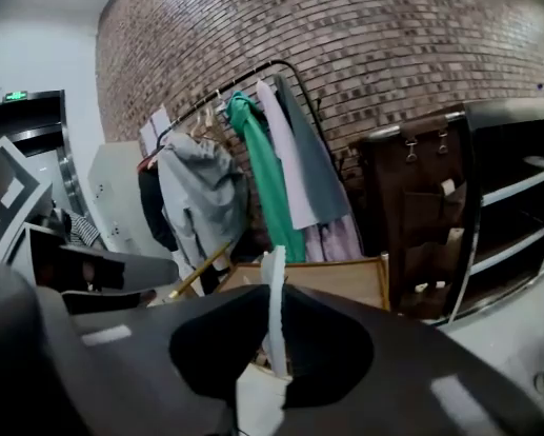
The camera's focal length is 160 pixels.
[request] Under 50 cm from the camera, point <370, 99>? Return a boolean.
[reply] false
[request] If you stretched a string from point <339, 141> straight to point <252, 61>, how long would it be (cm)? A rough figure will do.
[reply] 71
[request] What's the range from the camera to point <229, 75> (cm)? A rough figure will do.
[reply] 76
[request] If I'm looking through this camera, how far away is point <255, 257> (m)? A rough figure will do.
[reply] 1.21
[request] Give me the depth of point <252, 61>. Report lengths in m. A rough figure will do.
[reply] 0.69
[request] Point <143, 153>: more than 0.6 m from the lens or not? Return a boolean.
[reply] true
